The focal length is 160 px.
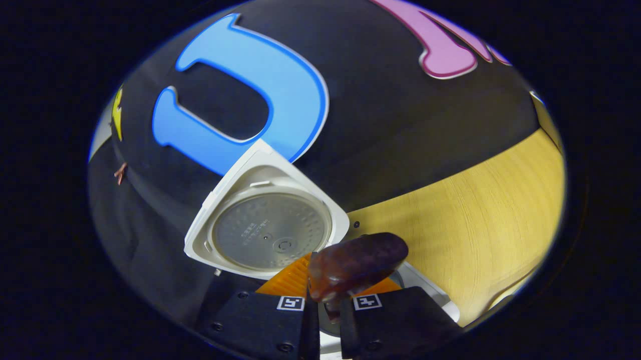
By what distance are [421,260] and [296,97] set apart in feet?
1.362

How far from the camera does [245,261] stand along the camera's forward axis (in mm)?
202

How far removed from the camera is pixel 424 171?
0.301m

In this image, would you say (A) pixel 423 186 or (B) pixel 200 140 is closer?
(B) pixel 200 140

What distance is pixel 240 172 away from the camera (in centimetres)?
14.5

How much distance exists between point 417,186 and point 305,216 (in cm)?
31.3

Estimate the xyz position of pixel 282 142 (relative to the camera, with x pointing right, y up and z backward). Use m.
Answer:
(-0.053, 0.064, -0.208)

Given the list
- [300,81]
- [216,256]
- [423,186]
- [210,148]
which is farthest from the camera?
[423,186]

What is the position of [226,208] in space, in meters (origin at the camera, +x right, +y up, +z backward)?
(-0.107, -0.031, -0.158)

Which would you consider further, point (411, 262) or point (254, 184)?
point (411, 262)

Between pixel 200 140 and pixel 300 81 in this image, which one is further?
pixel 200 140

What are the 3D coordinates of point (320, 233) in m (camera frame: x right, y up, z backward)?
(0.000, -0.086, -0.238)

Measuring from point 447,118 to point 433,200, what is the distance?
0.916 ft

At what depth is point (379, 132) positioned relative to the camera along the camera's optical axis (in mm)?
207

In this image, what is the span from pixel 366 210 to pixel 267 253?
0.324 m

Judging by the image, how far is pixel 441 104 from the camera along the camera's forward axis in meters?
0.154

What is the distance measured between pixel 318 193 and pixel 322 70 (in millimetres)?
163

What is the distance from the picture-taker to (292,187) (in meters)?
0.183

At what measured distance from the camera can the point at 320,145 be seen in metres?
0.223

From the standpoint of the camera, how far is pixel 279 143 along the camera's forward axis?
8.21 inches

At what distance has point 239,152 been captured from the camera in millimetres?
217

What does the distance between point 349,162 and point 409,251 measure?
27.8cm

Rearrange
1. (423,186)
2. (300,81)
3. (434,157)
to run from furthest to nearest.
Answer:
(423,186), (434,157), (300,81)
